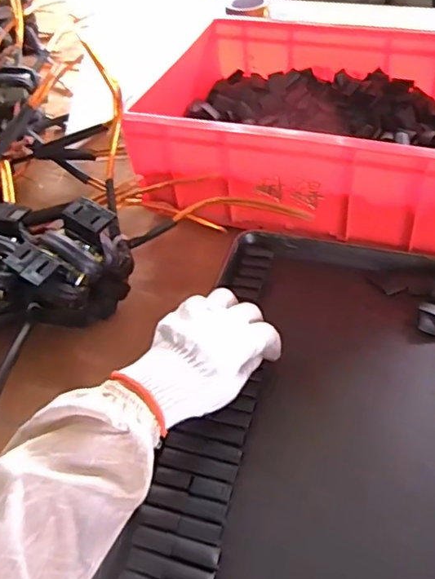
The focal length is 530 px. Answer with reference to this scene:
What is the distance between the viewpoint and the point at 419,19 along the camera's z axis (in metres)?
0.99

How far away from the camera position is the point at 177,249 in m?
0.65

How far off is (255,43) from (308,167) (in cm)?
30.6

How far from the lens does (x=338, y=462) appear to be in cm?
46.5

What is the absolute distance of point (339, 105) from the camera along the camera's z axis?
69.3 cm

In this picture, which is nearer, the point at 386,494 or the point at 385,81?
the point at 386,494

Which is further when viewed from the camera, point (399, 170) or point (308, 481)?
point (399, 170)

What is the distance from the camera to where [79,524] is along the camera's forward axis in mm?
375

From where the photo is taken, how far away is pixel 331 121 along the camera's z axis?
2.314 ft

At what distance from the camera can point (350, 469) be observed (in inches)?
18.18

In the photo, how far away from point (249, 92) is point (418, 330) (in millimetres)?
404

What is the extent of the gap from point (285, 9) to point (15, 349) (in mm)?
881

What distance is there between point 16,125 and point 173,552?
0.48 m

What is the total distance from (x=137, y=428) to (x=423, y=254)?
365 millimetres

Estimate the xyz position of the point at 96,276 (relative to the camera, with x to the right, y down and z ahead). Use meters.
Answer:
(-0.116, -0.016, 0.523)

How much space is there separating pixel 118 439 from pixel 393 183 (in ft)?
1.16

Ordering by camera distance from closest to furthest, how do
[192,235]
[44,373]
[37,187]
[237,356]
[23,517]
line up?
[23,517] < [237,356] < [44,373] < [192,235] < [37,187]

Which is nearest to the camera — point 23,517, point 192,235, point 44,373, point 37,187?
point 23,517

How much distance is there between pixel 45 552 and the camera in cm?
36.8

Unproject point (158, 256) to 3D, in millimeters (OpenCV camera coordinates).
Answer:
(-69, -43, 644)

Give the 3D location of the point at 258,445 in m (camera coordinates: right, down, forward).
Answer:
(0.037, 0.130, 0.469)

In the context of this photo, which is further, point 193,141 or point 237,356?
point 193,141

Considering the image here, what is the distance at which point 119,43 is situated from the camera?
0.91 m
